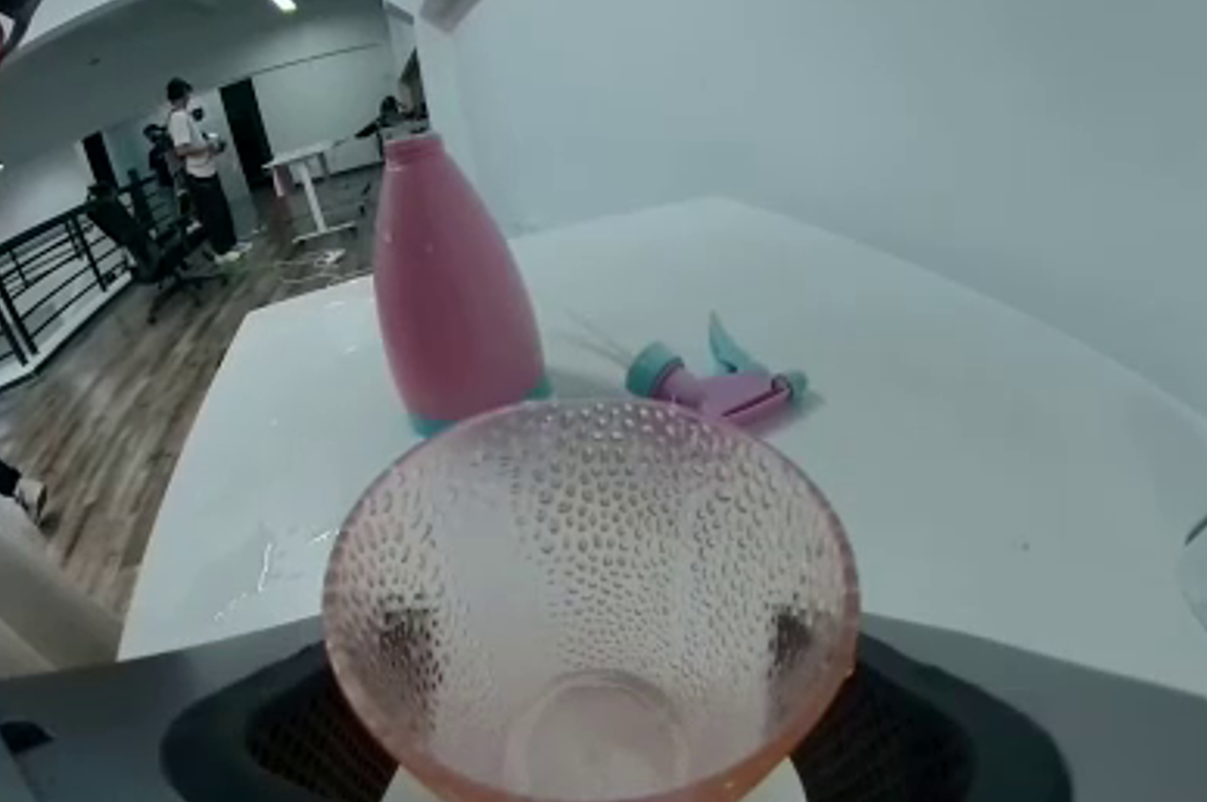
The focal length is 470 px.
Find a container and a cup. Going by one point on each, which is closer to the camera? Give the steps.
Container: pixel (452, 284), depth ≈ 21.0 cm
Cup: pixel (592, 526), depth ≈ 9.8 cm
Comparison: 9.8 < 21.0
Closer to the camera: cup
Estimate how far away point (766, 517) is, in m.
0.08
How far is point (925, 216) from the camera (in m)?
0.40
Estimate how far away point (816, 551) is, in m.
0.07
